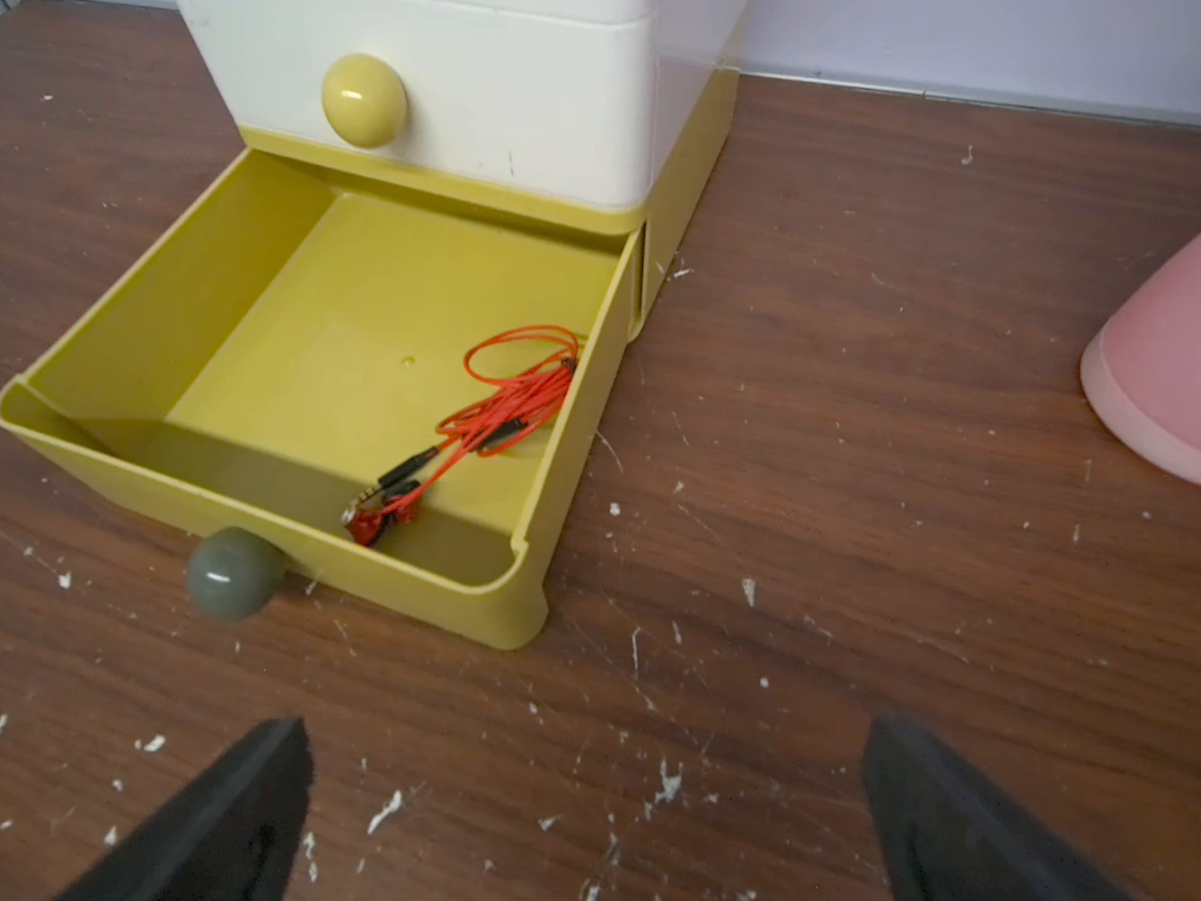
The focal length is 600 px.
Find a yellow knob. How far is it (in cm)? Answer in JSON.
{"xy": [364, 100], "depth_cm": 21.2}
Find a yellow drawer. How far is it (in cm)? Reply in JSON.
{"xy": [261, 369], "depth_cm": 29.1}
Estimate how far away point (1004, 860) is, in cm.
6.4
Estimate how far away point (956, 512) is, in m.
0.24
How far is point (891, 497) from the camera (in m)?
0.25
